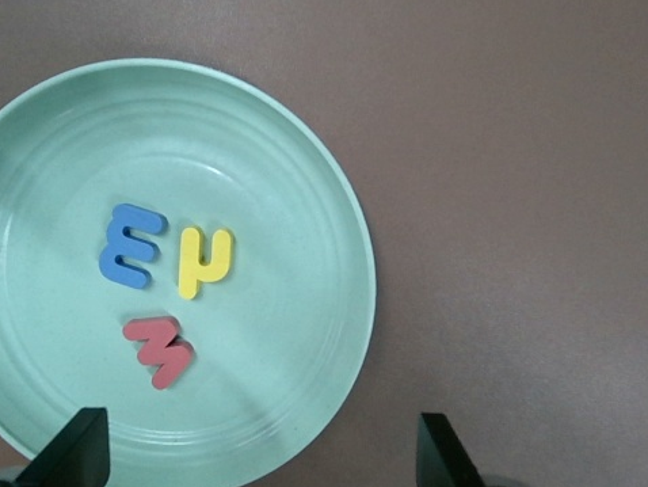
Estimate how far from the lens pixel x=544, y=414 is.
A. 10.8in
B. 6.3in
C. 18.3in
A. 10.8in
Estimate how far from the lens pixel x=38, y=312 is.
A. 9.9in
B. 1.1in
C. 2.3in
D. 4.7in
A. 9.9in
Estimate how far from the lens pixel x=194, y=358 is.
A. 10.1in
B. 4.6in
A. 10.1in
